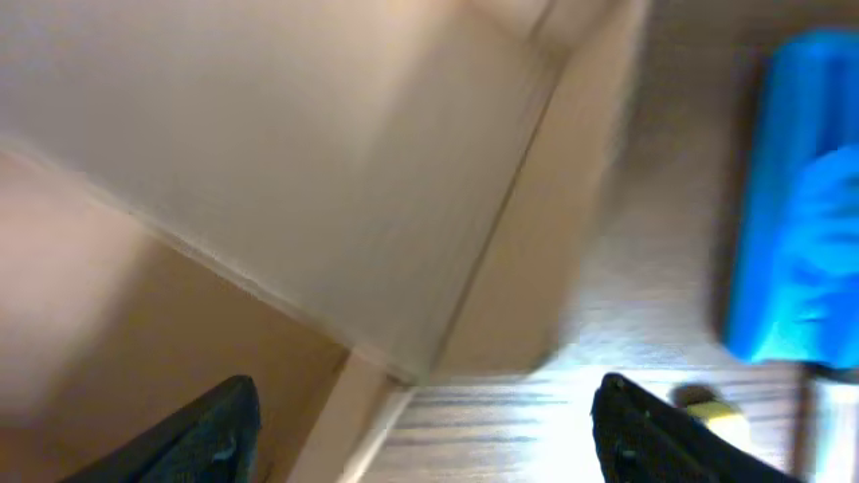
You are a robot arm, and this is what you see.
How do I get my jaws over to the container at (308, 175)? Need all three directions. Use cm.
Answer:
left 5.1, up 1.8, forward 10.5
